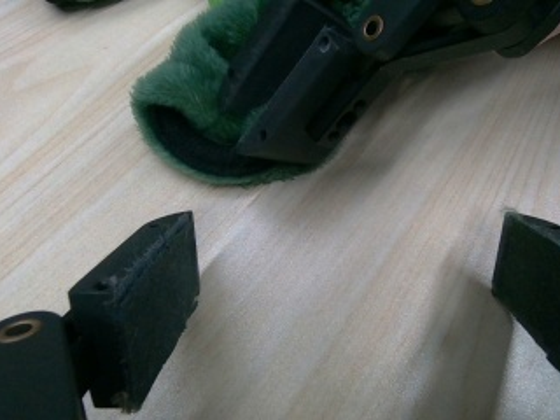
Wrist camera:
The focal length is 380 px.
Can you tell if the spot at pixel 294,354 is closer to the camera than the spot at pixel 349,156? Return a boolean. true
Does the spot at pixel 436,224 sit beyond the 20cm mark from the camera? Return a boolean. false
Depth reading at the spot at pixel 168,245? 7.9cm
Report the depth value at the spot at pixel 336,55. 7.9cm
